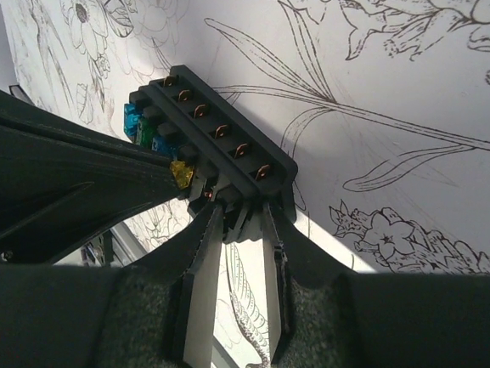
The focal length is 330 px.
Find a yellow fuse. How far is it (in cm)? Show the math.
Position in the image: (182, 172)
Edges: (178, 161), (189, 184)
Apparent size = √((189 − 178)² + (184 − 161)²) = 25 px
Real size ≈ 1.2 cm
Distance = focal length × real size / apparent size = 330 × 1.2 / 25 = 15.8 cm
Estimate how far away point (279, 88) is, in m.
0.142
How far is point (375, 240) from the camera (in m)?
0.127
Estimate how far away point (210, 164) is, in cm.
14.7
